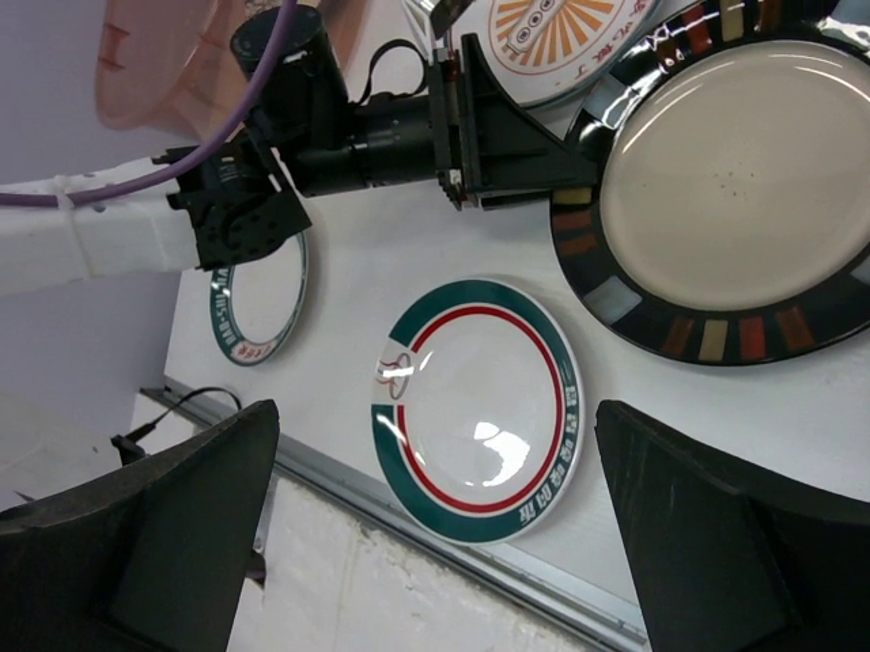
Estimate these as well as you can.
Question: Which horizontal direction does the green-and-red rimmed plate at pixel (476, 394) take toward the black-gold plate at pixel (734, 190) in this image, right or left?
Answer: right

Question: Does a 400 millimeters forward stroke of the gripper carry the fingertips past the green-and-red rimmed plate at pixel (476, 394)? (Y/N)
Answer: Y

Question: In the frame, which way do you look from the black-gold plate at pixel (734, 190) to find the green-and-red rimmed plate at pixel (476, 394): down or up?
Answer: down

